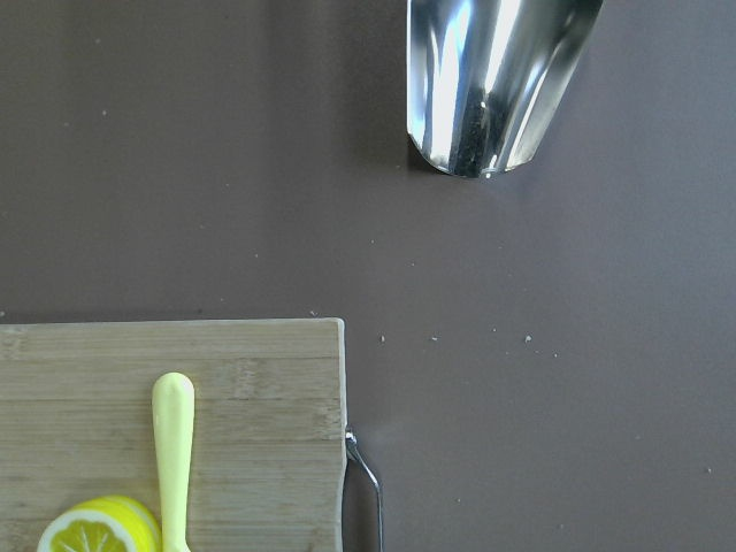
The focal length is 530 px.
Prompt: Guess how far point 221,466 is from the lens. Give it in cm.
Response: 29.4 cm

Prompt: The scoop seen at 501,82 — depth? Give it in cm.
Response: 27.8 cm

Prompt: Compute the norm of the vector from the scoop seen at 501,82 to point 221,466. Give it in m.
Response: 0.256 m

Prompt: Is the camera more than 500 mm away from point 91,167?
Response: Nope

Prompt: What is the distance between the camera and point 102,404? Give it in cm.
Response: 29.7 cm

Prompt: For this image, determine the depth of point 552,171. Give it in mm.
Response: 301 mm

